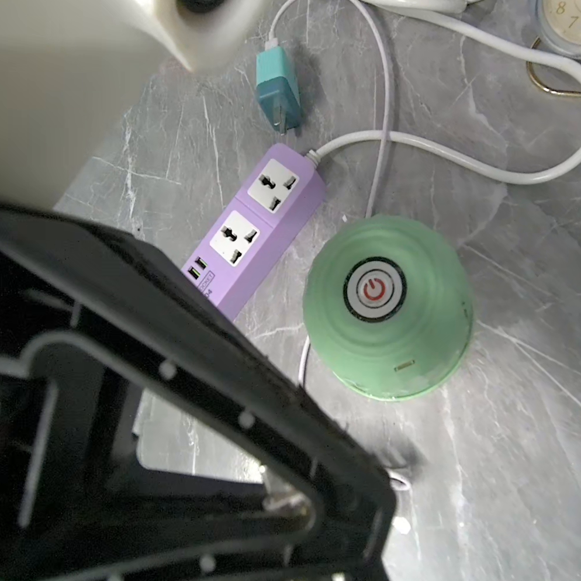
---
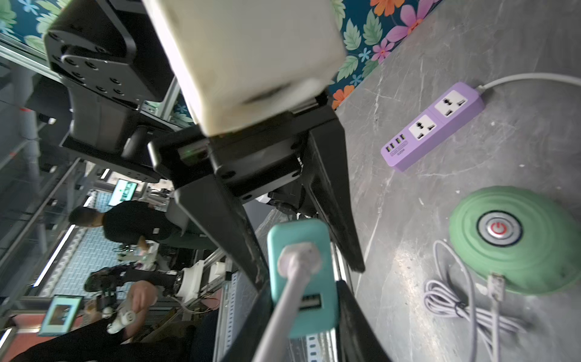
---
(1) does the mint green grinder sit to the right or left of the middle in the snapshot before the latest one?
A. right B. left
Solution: A
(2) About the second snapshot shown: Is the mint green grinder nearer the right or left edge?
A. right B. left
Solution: A
